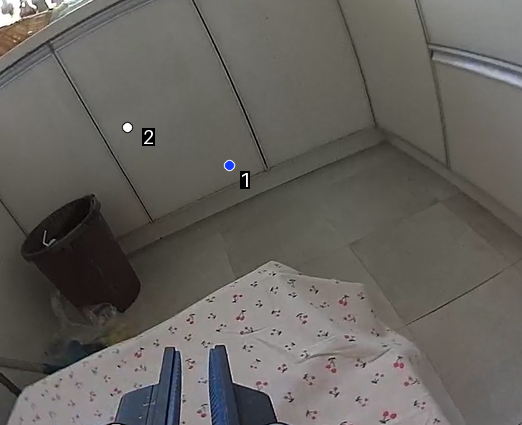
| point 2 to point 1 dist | 33.2 centimeters |
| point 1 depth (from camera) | 119.4 centimeters |
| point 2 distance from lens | 104.9 centimeters |
